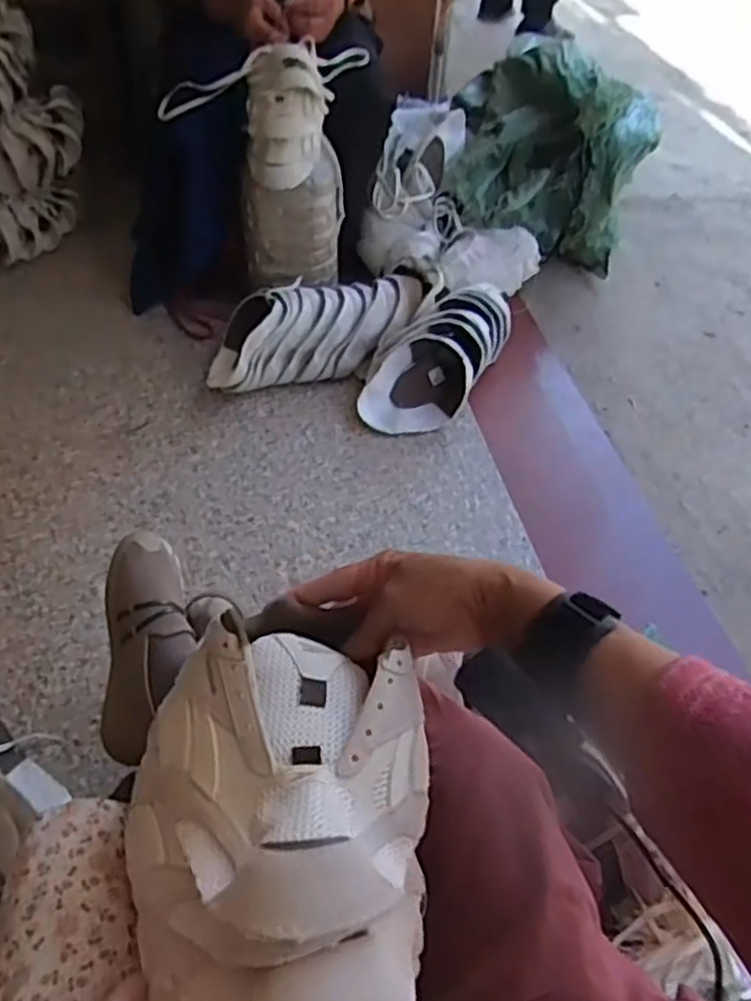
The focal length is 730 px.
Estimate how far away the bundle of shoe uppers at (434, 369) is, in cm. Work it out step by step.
Edges: (502, 293), (373, 431)
Actual size ≈ 33.5 cm
Apparent size = √((502 - 373)² + (431 - 293)²) = 189 px
Distance from the camera = focal length · actual size / apparent size = 730 · 33.5 / 189 = 129.4 cm
